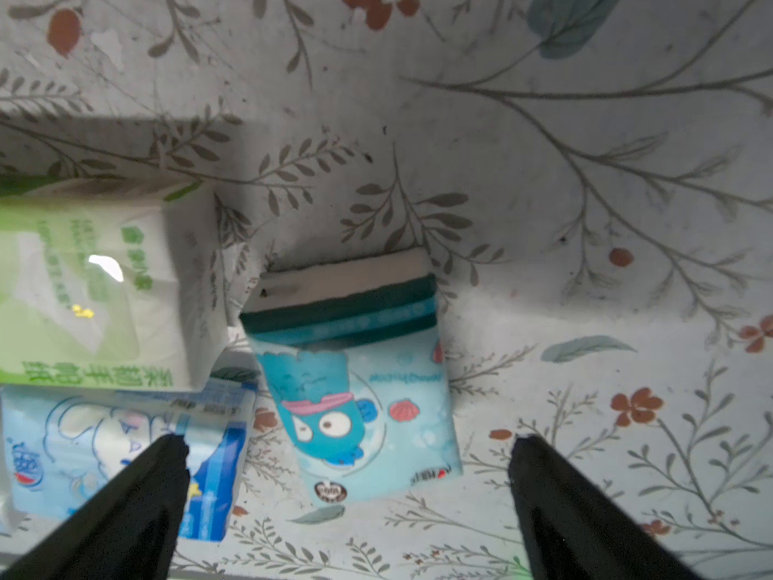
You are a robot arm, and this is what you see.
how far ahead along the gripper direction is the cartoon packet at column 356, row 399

13 mm

